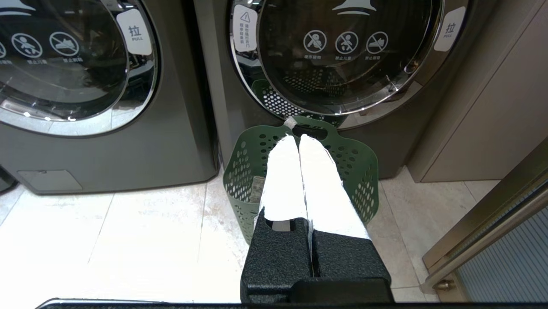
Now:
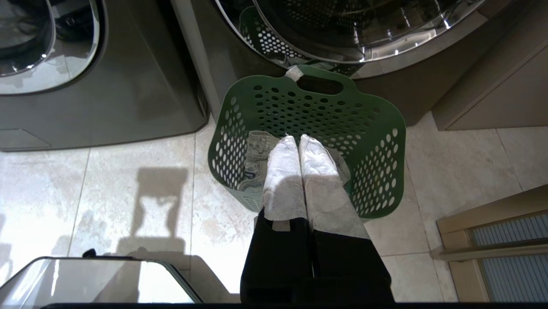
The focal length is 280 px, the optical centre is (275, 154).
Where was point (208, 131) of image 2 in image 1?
[218, 181]
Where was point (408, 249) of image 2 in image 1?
[399, 283]
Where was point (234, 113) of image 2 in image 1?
[243, 155]
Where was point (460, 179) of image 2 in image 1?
[439, 222]
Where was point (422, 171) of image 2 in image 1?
[404, 215]
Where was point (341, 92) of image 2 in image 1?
[327, 137]
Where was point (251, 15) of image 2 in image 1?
[260, 83]
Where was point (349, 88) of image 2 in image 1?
[332, 133]
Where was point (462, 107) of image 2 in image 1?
[428, 159]
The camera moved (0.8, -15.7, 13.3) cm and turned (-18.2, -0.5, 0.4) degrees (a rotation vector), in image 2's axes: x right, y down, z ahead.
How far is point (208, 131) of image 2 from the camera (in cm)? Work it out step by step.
Match in image 1: (218, 181)
Lens distortion: small
Corrected for the turn = (218, 181) rotated by (18.2, 0.5, -0.4) degrees = (219, 91)
Shift in y = 91 − 131 = -40 px
Pixels from centre = 91 − 154 = -63 px
Depth = (focal length × move down − pixels from centre × move ahead) ÷ shift = (280 × (-15.7) − (-63) × 13.3) ÷ (-40) = (-4396 − (-837.9)) ÷ (-40) = -3558.1 ÷ (-40) = 89.0 cm
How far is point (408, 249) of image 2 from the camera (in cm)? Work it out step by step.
Match in image 1: (399, 283)
Lens distortion: small
Corrected for the turn = (399, 283) rotated by (18.2, 0.5, -0.4) degrees = (392, 186)
Shift in y = 186 − 249 = -63 px
Pixels from centre = 186 − 154 = 32 px
Depth = (focal length × move down − pixels from centre × move ahead) ÷ shift = (280 × (-15.7) − 32 × 13.3) ÷ (-63) = (-4396 − 425.6) ÷ (-63) = -4821.6 ÷ (-63) = 76.5 cm
